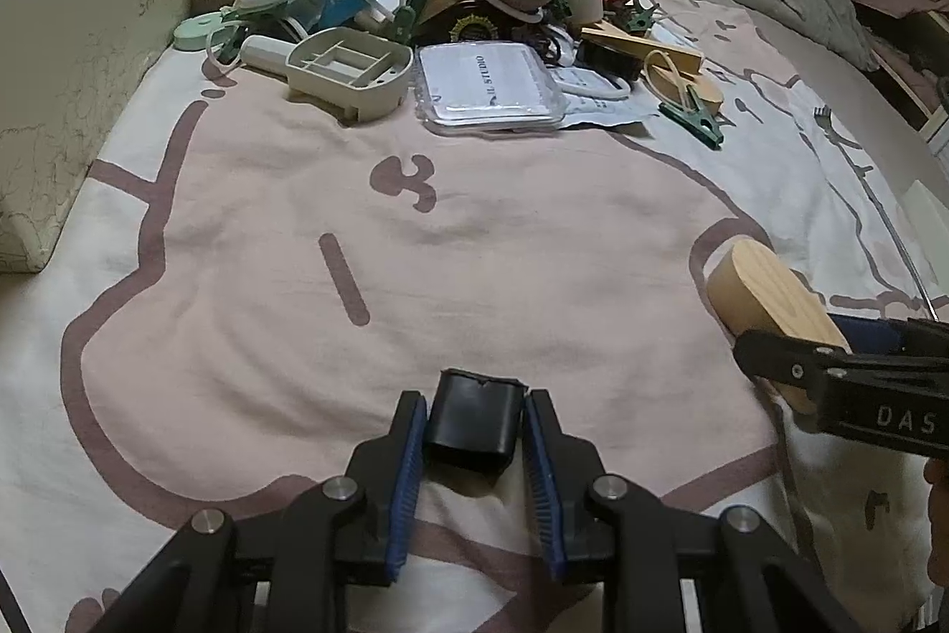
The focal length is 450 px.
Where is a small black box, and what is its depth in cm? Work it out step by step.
Pixel: (474, 420)
Endpoints: (463, 468), (487, 375)
Size in the image = √((487 − 463)² + (468 − 375)²) = 96 px
True size ≈ 2.6 cm
Distance from the camera = focal length × true size ÷ size in the image = 450 × 2.6 ÷ 96 = 12.2 cm
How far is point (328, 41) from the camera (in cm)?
19.1
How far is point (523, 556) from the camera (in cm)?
10.8
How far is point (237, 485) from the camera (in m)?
0.101
